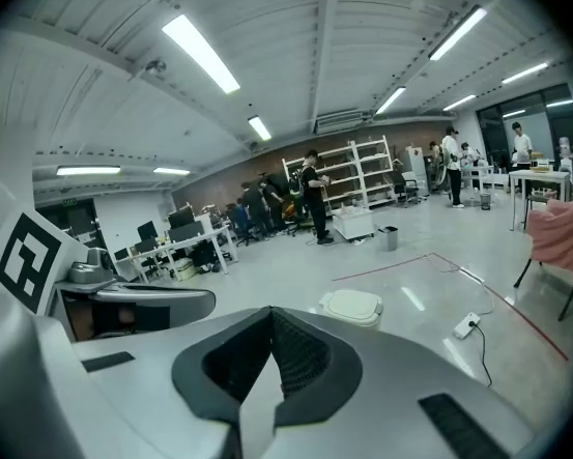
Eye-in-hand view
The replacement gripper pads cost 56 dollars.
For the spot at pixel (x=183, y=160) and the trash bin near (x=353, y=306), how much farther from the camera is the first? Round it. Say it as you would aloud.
Ten feet
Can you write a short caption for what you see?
A wide-angle view of a busy workspace with people standing near desks and shelves.
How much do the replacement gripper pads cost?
The replacement gripper pads cost 56 dollars.
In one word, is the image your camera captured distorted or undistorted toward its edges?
Distorted
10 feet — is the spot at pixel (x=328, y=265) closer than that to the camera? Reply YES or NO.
YES
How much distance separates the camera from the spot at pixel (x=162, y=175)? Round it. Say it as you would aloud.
Twelve feet
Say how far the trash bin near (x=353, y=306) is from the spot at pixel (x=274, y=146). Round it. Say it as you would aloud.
Sixteen feet
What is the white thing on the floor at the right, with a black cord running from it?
A power strip
